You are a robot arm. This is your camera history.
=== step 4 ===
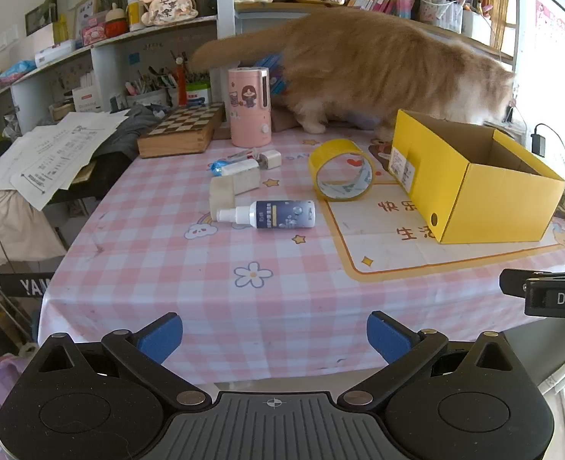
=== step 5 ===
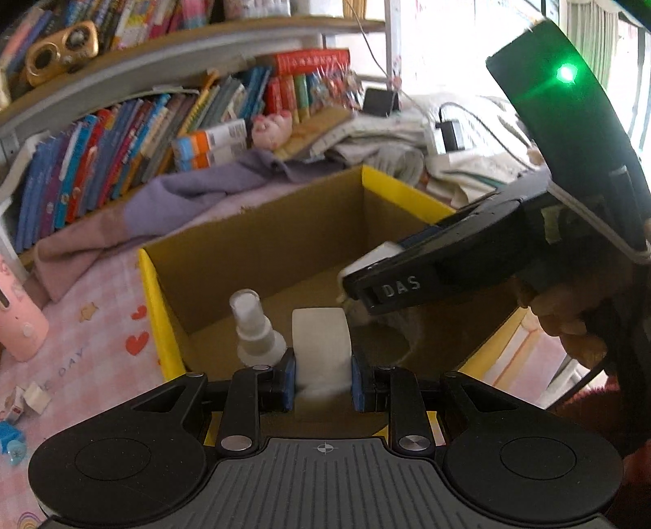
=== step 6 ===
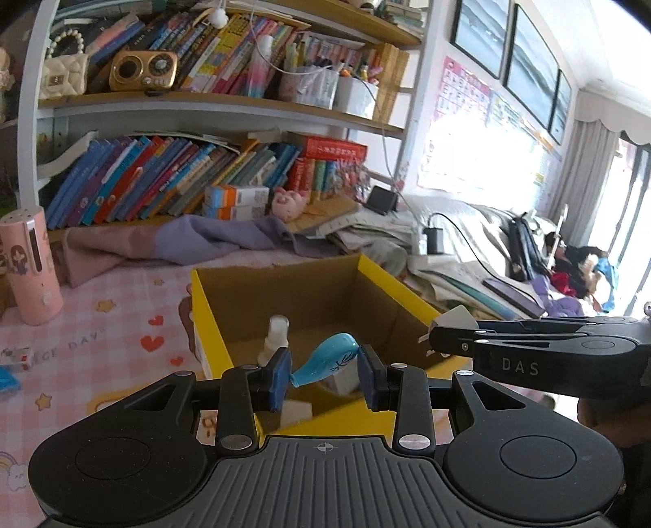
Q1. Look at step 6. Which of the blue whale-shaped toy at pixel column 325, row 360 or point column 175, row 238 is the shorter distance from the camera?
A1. the blue whale-shaped toy at pixel column 325, row 360

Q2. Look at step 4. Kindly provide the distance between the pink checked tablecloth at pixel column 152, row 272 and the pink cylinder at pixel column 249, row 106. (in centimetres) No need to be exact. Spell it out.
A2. thirty-seven centimetres

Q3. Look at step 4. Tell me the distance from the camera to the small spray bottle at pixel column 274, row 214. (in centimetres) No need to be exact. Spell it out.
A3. thirty-five centimetres

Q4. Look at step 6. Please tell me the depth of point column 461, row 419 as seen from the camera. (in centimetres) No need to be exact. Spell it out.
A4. seven centimetres

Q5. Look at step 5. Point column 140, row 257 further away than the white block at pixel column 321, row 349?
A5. yes

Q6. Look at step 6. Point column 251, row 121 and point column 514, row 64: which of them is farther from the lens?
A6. point column 514, row 64

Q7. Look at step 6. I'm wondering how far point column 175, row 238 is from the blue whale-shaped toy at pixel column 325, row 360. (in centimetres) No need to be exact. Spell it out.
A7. fifty centimetres

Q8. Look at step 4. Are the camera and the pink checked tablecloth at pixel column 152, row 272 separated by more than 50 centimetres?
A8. no

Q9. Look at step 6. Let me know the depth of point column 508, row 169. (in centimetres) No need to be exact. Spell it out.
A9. one hundred seventy-nine centimetres

